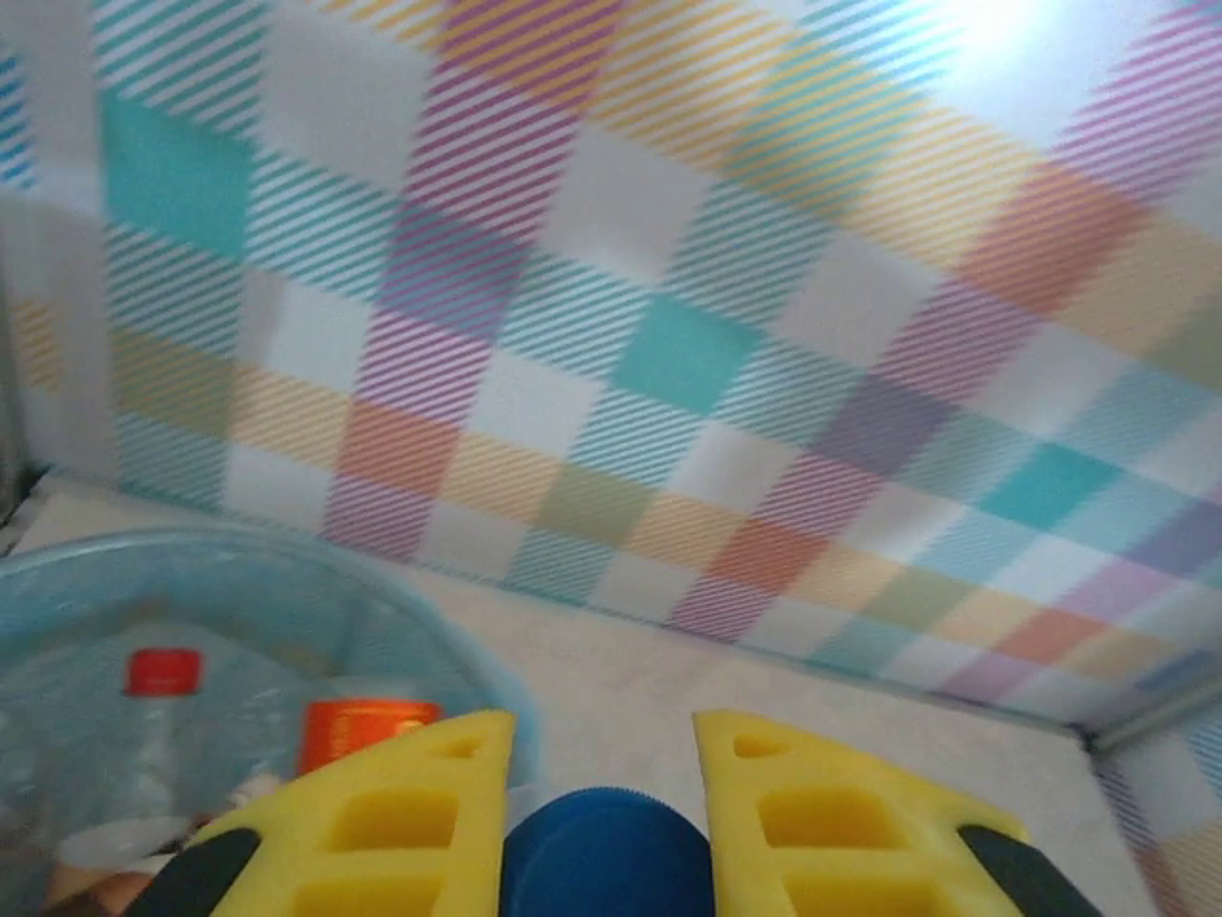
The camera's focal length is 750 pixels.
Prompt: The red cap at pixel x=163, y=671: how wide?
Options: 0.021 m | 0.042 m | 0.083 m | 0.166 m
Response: 0.021 m

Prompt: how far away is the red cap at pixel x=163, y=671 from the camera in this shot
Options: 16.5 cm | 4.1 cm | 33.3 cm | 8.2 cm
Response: 33.3 cm

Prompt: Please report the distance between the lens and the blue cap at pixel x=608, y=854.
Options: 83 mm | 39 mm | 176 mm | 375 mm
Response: 83 mm

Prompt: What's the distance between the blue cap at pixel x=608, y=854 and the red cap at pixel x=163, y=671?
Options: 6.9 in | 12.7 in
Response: 12.7 in

